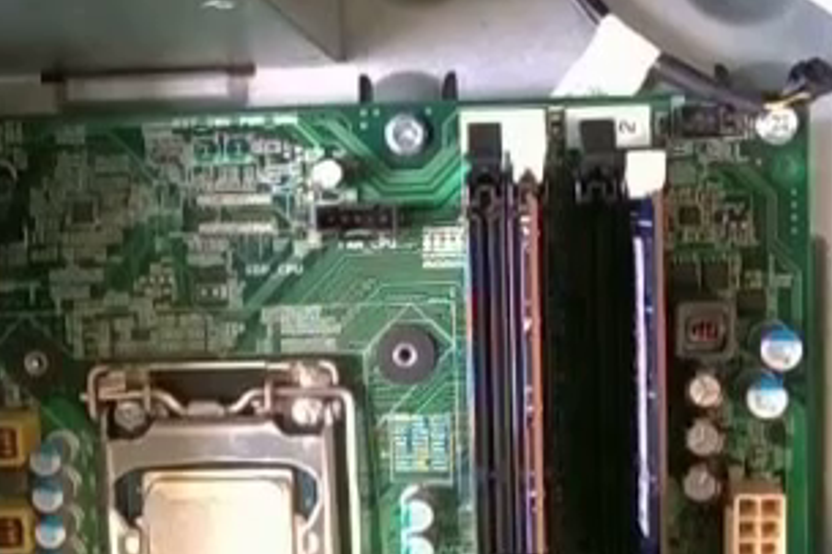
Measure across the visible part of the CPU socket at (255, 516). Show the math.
Real span ≈ 4.7 cm
Edge pixels: (111, 533), (344, 507)
Apparent span = sqrt((344 - 111)^2 + (533 - 507)^2) = 234 px
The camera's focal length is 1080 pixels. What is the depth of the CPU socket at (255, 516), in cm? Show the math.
Distance from the camera = focal length * real span / apparent span = 1080 * 4.7 / 234 = 21.7 cm
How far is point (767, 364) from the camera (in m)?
0.21
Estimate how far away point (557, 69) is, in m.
0.22
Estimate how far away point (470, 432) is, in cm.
21.2
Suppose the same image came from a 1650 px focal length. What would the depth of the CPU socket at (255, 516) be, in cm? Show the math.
Distance from the camera = focal length * real span / apparent span = 1650 * 4.7 / 234 = 33.1 cm
